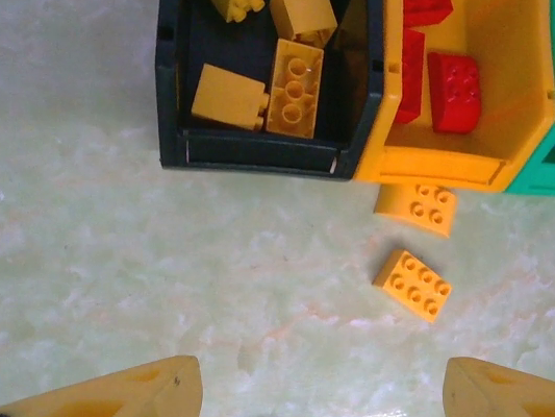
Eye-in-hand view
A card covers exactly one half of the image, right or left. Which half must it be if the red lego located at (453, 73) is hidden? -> right
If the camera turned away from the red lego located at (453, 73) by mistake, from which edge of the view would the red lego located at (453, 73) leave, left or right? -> right
